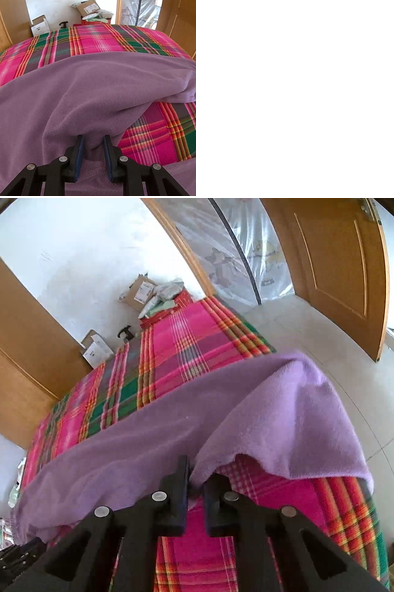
At what distance from the camera does the purple fleece garment near (64,98) appear in cm? Roughly is fine.

14 centimeters.

Report the depth value at the spot at (88,64). Use cm. Roughly is fine.

18 centimeters.

At what distance from the camera does the spot at (5,149) appear in cm? Roughly is fine.

10 centimeters.

Of the spot at (69,69) and the spot at (169,158), which has the smaller depth?

The spot at (169,158).

Could you estimate how much farther the spot at (147,71) is from the camera than the spot at (22,153) in cm? Roughly is fine.

9 centimeters.

From where this photo was taken, how far away is the spot at (42,28) in cm? Roughly is fine.

84 centimeters.

How distant is the spot at (169,158) from the purple fleece garment near (64,98) in cm? Roughly is fine.

16 centimeters.

